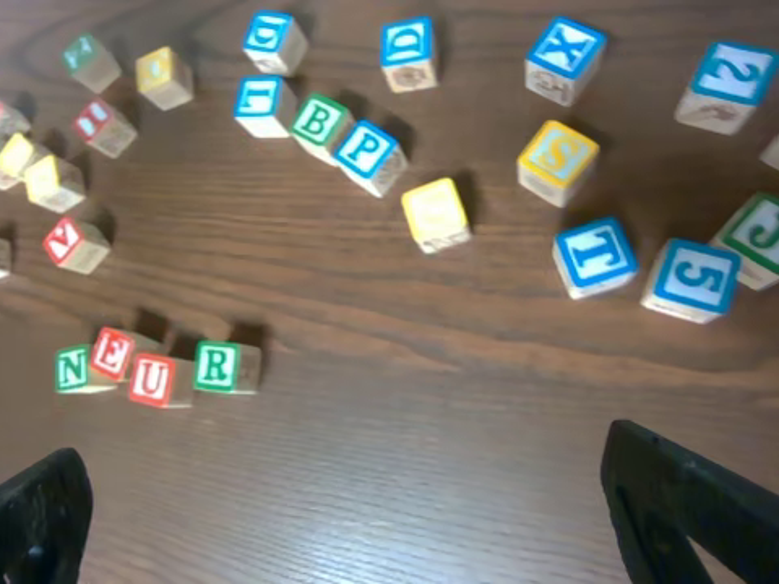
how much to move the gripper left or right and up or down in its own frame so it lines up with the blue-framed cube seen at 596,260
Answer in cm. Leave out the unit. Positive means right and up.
13.1, -2.4
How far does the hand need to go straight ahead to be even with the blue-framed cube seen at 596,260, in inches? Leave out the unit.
6.8
